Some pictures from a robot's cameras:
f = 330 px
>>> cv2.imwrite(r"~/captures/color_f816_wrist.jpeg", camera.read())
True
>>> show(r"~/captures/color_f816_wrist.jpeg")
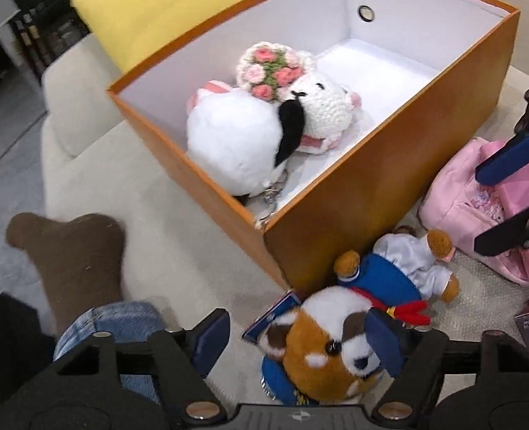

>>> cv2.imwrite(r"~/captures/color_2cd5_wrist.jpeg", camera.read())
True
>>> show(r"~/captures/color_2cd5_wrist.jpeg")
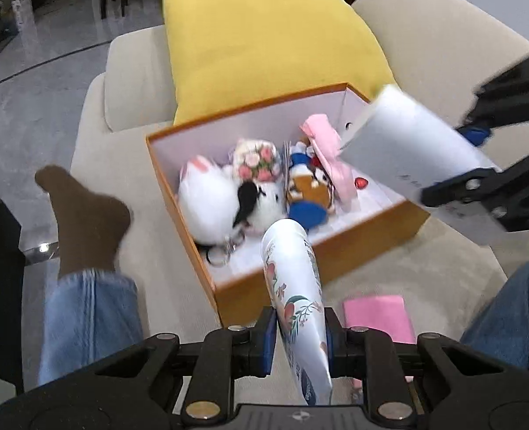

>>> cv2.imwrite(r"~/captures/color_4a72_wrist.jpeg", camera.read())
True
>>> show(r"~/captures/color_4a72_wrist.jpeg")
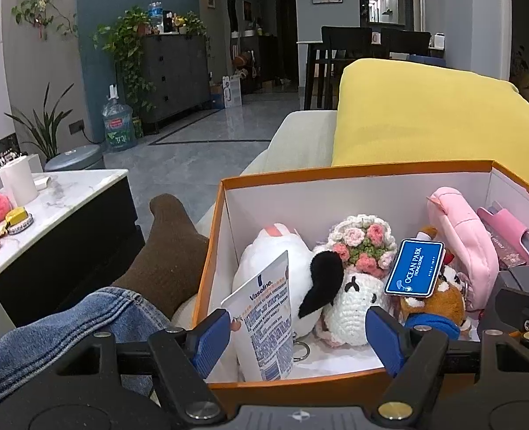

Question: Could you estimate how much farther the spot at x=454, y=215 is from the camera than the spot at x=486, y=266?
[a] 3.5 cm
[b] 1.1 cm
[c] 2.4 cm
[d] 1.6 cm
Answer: a

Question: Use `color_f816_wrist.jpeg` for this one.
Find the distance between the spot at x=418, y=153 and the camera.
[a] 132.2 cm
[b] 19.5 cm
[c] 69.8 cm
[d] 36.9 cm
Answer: b

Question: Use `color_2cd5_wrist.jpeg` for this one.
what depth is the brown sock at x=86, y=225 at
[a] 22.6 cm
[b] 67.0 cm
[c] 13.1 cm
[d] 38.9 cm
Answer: d

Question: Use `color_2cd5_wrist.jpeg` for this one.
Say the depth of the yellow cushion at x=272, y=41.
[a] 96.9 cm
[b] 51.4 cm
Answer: b

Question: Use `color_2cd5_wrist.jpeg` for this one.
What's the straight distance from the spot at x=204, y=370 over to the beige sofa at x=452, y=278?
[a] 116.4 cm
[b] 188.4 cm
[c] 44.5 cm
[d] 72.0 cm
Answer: c

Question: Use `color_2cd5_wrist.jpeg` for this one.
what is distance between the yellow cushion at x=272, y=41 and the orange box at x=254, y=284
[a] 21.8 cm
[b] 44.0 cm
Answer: b

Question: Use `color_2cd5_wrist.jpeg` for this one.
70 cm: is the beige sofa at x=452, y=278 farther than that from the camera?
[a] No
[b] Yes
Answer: a

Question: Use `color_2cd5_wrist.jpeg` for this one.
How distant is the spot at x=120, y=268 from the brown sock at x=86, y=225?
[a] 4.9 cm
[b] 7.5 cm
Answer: b

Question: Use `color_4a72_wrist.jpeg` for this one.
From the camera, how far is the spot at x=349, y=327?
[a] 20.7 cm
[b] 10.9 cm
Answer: a

